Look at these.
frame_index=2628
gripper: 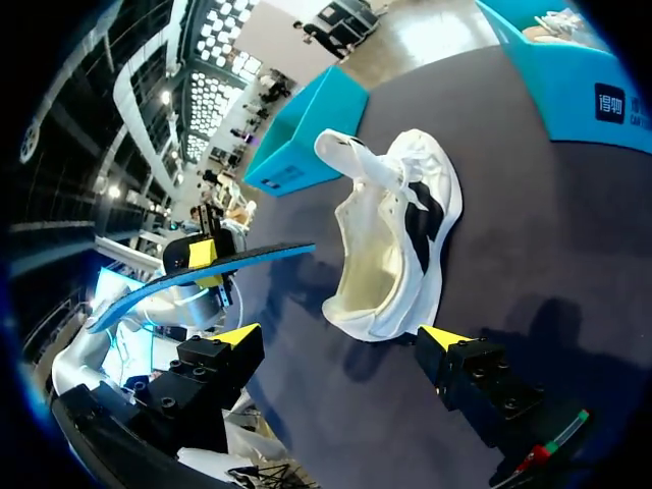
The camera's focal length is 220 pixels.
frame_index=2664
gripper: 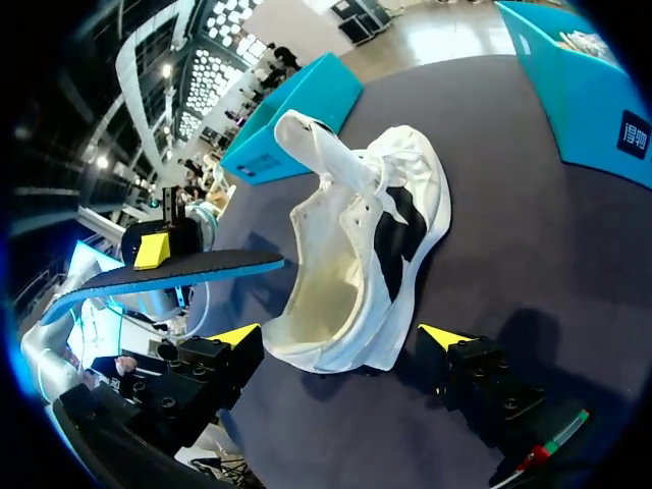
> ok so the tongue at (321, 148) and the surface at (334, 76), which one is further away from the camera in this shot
The surface at (334, 76)
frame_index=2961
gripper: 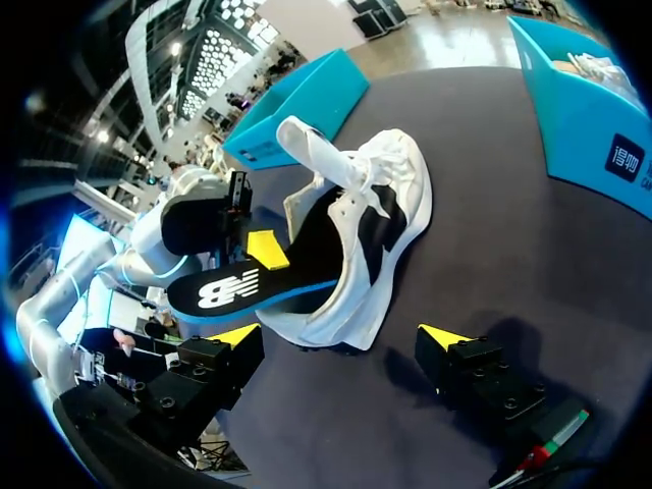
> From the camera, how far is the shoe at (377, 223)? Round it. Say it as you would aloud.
Nineteen centimetres
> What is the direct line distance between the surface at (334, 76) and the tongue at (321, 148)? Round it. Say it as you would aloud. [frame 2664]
Forty-three centimetres
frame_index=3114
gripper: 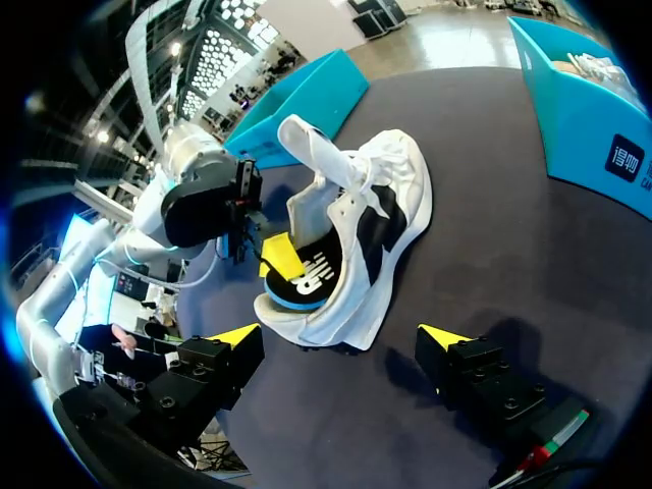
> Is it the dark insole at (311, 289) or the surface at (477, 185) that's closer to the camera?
The dark insole at (311, 289)
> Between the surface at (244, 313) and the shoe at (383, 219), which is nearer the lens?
The shoe at (383, 219)
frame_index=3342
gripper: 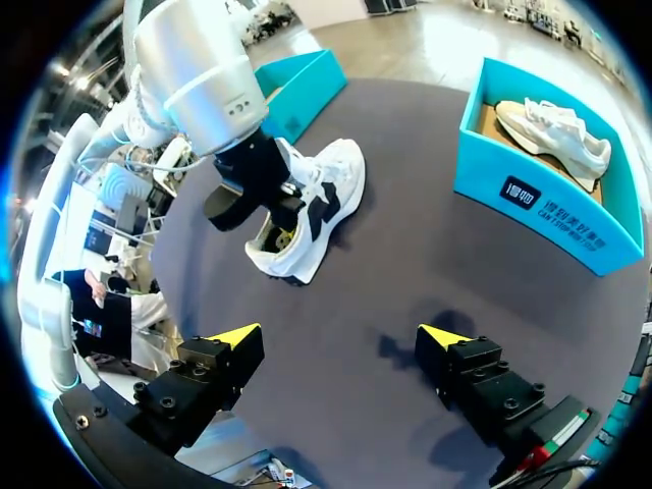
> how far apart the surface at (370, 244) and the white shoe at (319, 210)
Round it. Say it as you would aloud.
Ten centimetres
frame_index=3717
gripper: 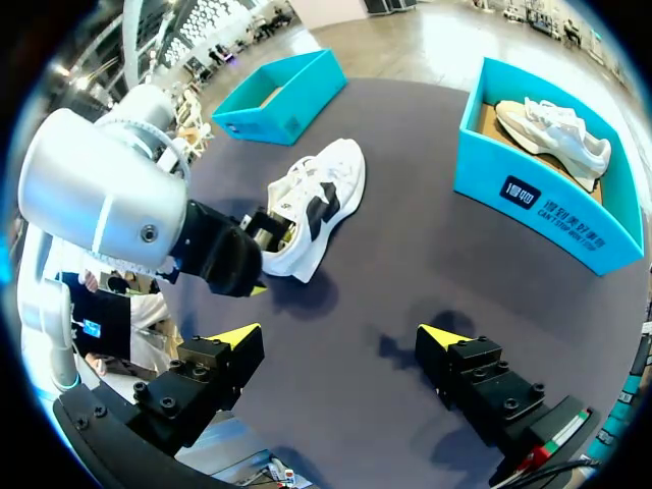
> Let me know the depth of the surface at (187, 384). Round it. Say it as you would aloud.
Five centimetres
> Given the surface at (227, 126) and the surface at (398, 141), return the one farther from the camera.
The surface at (227, 126)
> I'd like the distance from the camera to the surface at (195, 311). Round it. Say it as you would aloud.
Forty-eight centimetres
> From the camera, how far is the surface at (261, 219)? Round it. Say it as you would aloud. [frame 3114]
Nineteen centimetres
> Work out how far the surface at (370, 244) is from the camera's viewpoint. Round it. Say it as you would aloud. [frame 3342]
Thirty-five centimetres
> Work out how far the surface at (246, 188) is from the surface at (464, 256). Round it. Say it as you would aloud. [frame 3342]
Thirty-one centimetres
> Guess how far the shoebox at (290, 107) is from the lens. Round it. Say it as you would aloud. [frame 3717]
Forty-four centimetres
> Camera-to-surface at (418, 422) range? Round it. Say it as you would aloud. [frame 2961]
Fifteen centimetres
